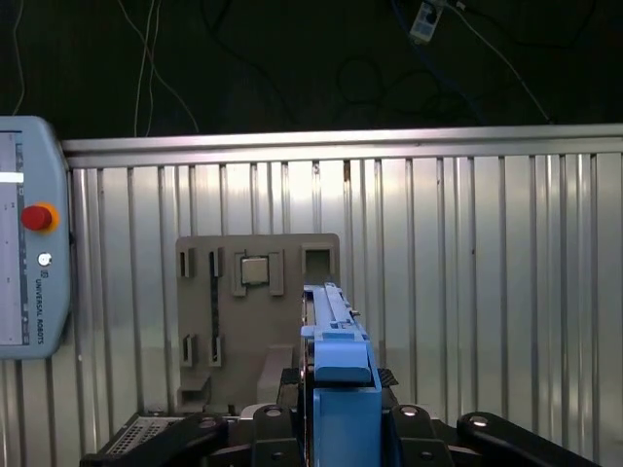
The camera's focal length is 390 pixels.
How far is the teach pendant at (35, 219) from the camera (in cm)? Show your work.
True span ≈ 29.4 cm
Endpoints: (35, 117), (35, 358)
Span in pixels = 358 - 117 = 241 px
Depth = focal length * true span / span in pixels = 390 * 29.4 / 241 = 47.6 cm
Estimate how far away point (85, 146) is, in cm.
49.4
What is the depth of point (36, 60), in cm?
131.7
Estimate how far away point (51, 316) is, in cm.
46.7
